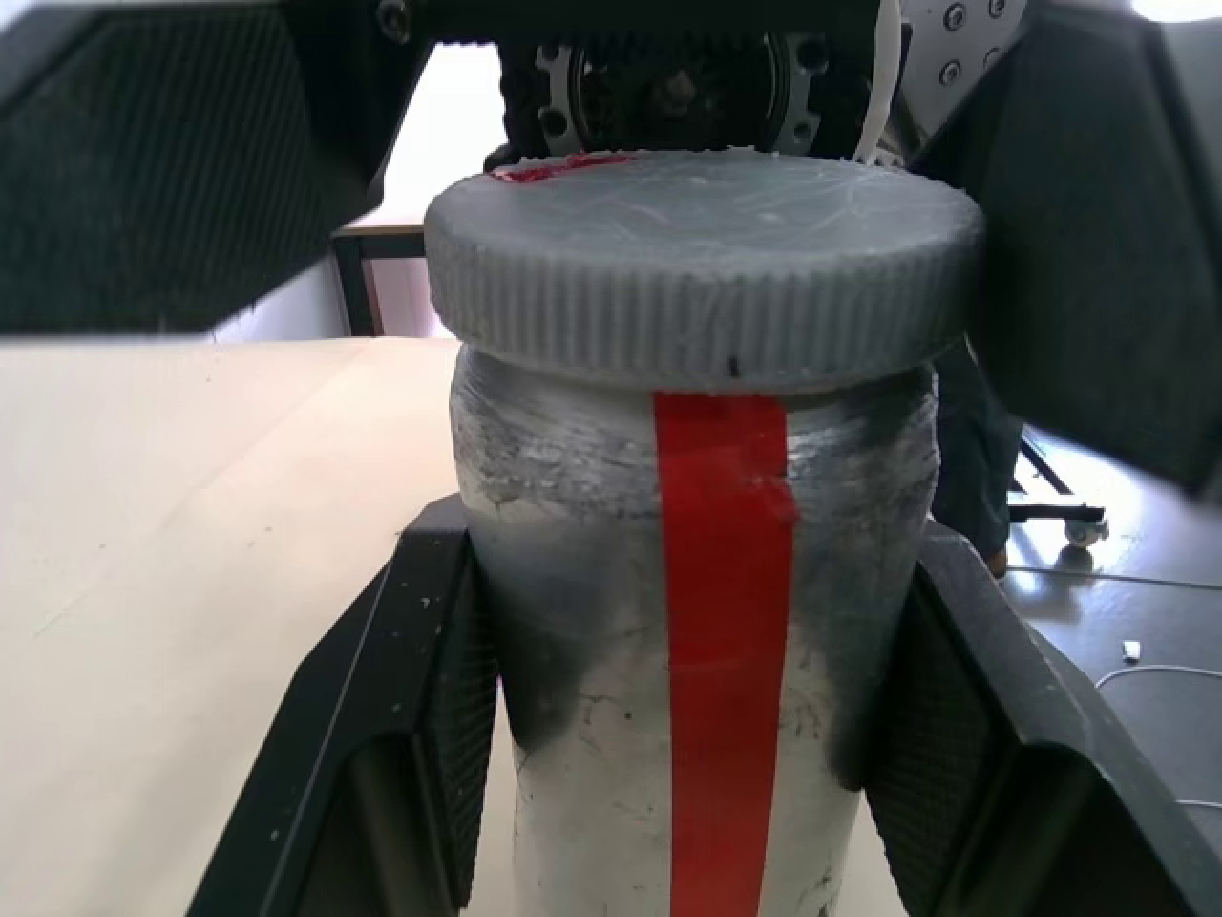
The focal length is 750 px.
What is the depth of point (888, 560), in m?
0.06
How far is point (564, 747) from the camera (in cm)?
7.3
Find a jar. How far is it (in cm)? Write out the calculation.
Position in the image: (726, 726)
Edge pixels: (470, 534), (919, 534)
Size in the image = 919 − 470 = 449 px
Actual size ≈ 4.0 cm
Depth = focal length × actual size / size in the image = 750 × 4.0 / 449 = 6.7 cm
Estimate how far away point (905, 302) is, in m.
0.06
